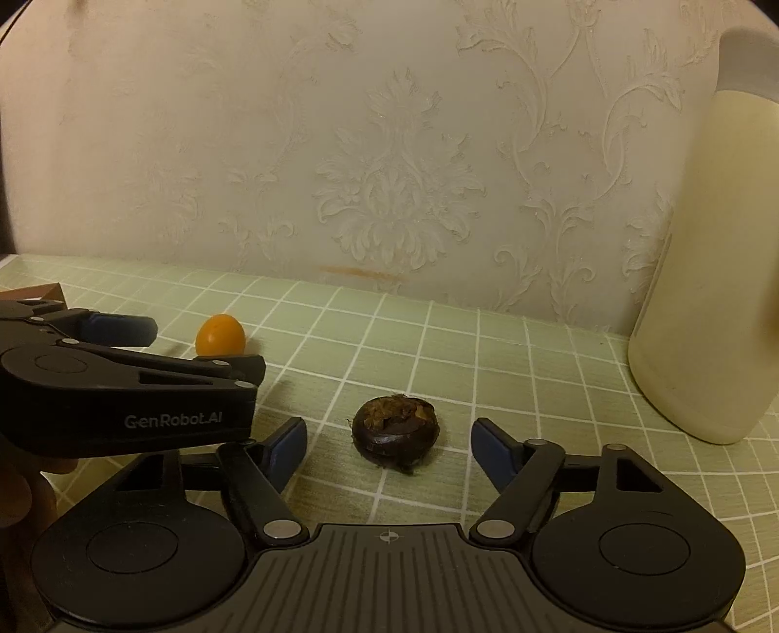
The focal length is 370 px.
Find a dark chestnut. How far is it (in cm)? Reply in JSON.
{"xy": [393, 429], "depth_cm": 15.6}
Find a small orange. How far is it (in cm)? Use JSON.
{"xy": [220, 337], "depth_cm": 19.7}
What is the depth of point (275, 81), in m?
0.238
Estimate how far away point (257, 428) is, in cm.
17.5
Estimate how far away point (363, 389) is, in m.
0.205
